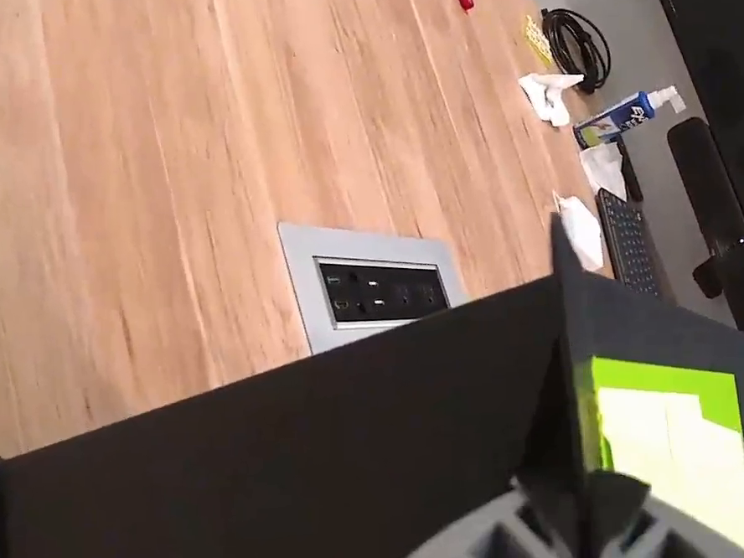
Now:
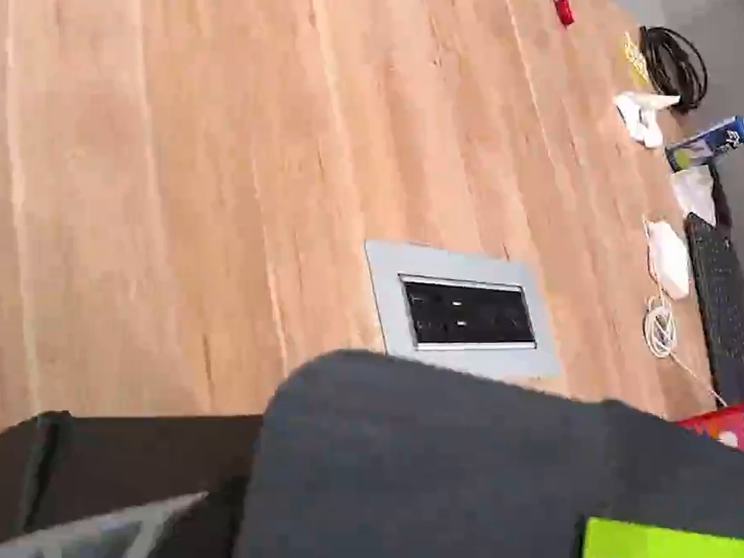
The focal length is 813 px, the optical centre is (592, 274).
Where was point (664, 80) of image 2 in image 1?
[568, 61]
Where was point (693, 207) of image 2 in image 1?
[603, 182]
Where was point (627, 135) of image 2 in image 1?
[534, 114]
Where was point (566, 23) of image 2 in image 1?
[467, 7]
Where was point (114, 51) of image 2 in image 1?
[17, 44]
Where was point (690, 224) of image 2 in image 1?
[601, 199]
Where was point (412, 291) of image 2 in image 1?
[327, 272]
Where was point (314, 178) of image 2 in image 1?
[222, 162]
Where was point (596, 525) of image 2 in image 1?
moved
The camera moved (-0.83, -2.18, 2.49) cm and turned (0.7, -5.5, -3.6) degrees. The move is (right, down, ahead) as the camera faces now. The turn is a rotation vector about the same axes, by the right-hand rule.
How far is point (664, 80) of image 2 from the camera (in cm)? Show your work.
Match in image 1: (568, 61)
Lens distortion: small
With the camera's turn undone = (568, 61) rotated by (-0.7, 5.5, 3.6) degrees = (659, 72)
Shift in y = 72 − 80 = -8 px, too small to triangulate
Estimated depth ≈ 144.5 cm
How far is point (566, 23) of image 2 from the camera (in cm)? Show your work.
Match in image 1: (467, 7)
Lens distortion: small
With the camera's turn undone = (467, 7) rotated by (-0.7, 5.5, 3.6) degrees = (563, 16)
Shift in y = 16 − 23 = -7 px, too small to triangulate
Estimated depth ≈ 115.6 cm
